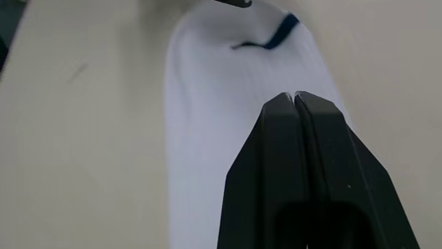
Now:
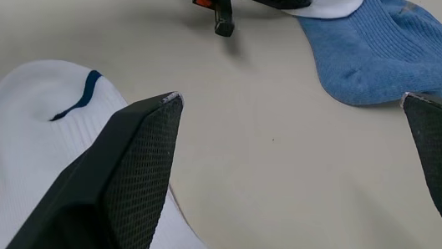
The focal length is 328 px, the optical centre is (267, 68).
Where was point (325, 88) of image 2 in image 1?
out of view
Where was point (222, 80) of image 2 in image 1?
[433, 41]
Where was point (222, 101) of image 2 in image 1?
[435, 68]
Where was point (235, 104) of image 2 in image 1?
out of view
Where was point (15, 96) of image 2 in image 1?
[199, 22]
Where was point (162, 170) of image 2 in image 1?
on the gripper
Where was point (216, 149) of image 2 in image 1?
[430, 130]
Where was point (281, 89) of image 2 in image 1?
out of view
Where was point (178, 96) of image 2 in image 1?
on the gripper
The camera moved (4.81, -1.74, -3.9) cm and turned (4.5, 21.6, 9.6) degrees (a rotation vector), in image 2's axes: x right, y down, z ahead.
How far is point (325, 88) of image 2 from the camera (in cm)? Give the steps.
Same point in image 1: out of view, so can't triangulate
Depth by eye ≈ 23.5 cm
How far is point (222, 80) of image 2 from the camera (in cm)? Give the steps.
Same point in image 1: (433, 41)
Lens distortion: small
Corrected for the turn = (433, 41) rotated by (-4.5, -21.6, -9.6) degrees = (293, 54)
Shift in x = 293 − 222 = 71 px
Pixels from centre = 293 − 267 = 26 px
Depth = (focal length × move right − pixels from centre × move ahead) ÷ shift = (328 × 4.81 − 26 × (-3.9)) ÷ 71 = (1577.68 − (-101.4)) ÷ 71 = 1679.08 ÷ 71 = 23.6 cm
